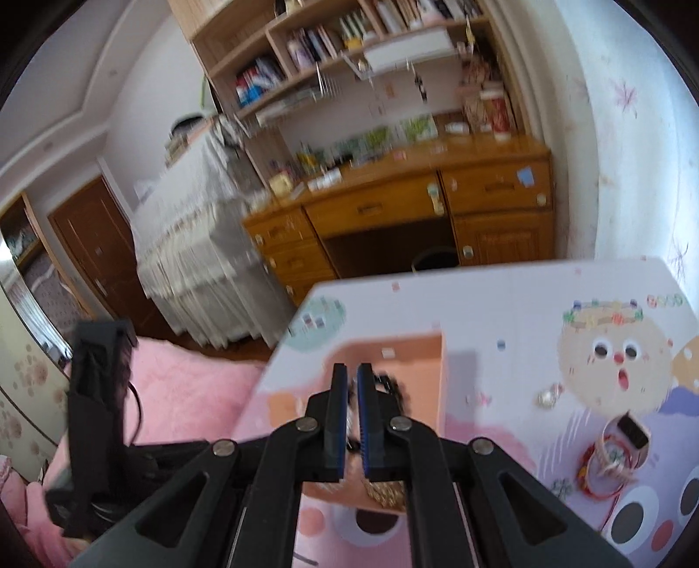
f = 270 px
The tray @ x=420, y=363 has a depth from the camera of 29.6 cm.
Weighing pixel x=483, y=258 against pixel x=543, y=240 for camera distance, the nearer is pixel x=543, y=240.
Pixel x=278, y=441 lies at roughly 6.8 cm from the camera.
